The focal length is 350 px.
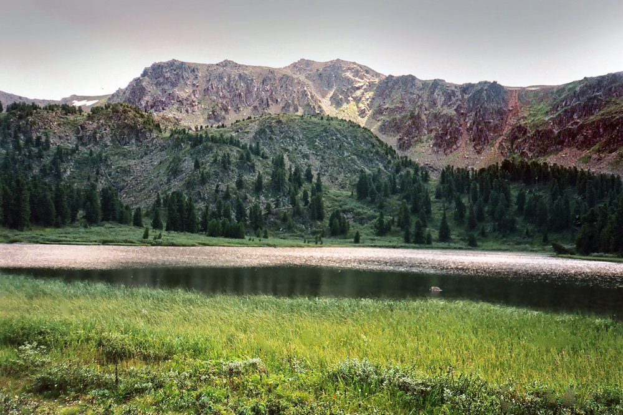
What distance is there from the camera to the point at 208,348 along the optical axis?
14547 mm

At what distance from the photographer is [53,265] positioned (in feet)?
221

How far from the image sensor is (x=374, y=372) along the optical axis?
11352 millimetres

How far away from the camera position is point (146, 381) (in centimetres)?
1084

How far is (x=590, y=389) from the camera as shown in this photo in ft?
36.7

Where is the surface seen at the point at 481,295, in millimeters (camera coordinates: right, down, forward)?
(24653, 12802, 50125)

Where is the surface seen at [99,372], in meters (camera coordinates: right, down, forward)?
(-6.95, 5.40, 11.30)

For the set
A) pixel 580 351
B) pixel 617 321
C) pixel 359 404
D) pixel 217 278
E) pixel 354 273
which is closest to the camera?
pixel 359 404

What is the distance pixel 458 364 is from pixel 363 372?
457cm

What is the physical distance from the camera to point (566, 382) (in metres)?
12.1

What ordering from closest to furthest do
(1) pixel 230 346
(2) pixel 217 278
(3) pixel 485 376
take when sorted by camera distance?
(3) pixel 485 376, (1) pixel 230 346, (2) pixel 217 278

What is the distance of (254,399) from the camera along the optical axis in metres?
9.55

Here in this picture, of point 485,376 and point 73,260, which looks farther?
point 73,260

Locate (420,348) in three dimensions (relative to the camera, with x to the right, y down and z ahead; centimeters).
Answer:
(484, 626, 1538)

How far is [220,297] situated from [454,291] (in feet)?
116

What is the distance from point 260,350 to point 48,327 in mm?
10773

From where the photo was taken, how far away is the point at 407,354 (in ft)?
46.6

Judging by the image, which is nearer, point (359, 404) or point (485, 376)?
point (359, 404)

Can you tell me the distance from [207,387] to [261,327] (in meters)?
9.67

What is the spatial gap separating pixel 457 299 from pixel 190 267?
53.8 m

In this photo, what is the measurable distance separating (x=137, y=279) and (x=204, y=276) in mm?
10902

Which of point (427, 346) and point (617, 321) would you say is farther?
point (617, 321)

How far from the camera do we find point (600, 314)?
3697 cm
